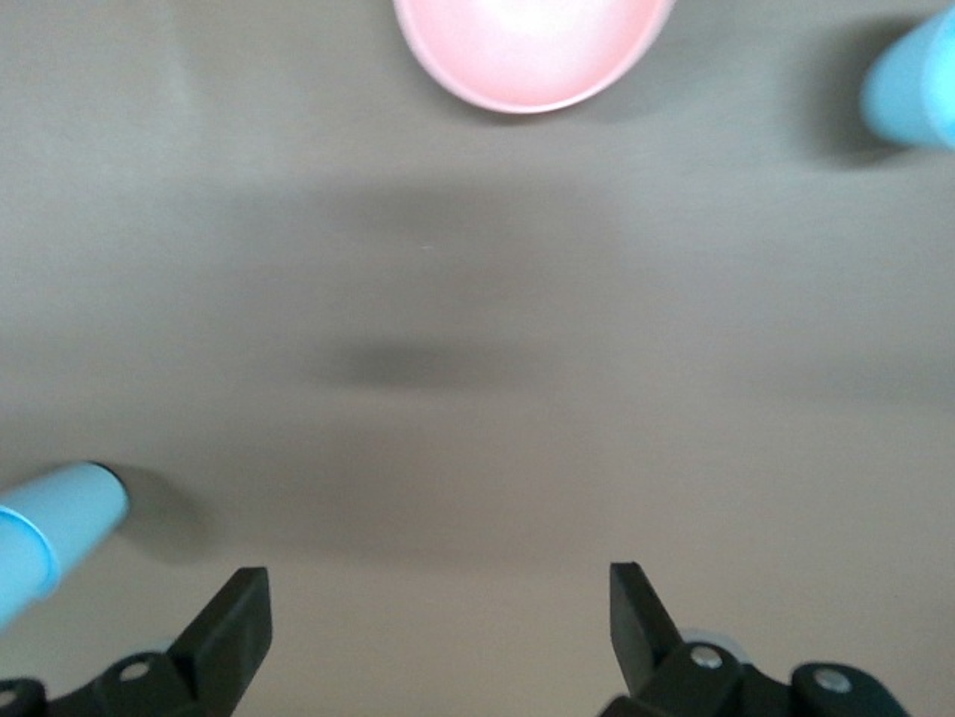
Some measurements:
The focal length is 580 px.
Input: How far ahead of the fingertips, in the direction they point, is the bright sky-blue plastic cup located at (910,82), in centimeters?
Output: 12.8 cm or so.
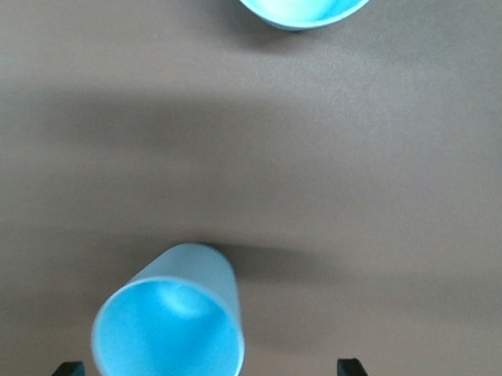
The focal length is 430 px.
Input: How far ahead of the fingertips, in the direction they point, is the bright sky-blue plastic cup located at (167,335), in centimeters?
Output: 11.0 cm or so.
